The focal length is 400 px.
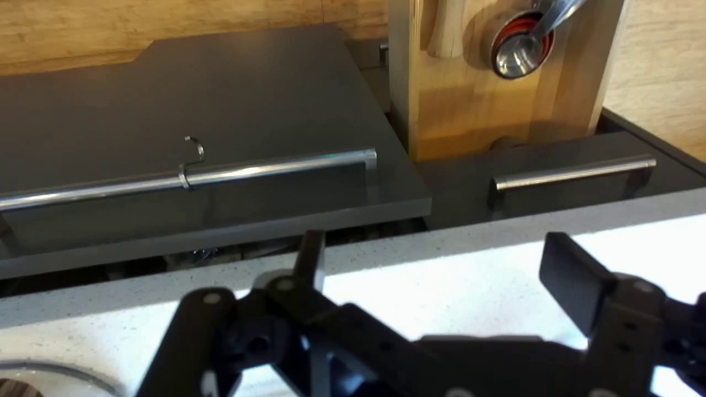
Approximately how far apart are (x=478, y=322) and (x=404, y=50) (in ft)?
1.04

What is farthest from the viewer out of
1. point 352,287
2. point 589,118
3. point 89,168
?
point 589,118

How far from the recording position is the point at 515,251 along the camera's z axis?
1.113ft

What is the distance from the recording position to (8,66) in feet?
3.07

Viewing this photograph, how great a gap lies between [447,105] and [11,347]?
0.52m

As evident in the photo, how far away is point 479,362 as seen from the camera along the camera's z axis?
0.09m

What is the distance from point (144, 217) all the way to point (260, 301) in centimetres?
29.4

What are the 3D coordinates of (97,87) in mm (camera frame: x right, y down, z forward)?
(-401, -175, 630)

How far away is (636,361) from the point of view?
80mm

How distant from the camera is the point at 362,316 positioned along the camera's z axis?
9.3cm

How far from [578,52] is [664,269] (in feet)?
0.94

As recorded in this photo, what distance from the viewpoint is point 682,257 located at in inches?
15.02

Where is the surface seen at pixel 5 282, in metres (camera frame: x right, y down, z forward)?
(-0.299, 0.070, 0.348)

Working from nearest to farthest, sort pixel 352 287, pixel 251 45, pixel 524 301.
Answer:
pixel 352 287, pixel 524 301, pixel 251 45

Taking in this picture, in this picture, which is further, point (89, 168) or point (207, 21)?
point (207, 21)

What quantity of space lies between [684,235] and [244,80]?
57.5 centimetres

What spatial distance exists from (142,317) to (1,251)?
13.4 cm

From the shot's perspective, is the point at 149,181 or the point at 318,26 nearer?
the point at 149,181

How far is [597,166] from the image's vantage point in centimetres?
41.1

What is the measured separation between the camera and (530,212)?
1.248ft

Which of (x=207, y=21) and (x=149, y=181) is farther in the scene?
(x=207, y=21)

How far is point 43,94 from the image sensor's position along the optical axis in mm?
620

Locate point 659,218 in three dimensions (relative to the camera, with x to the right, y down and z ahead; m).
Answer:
(0.267, 0.016, 0.355)
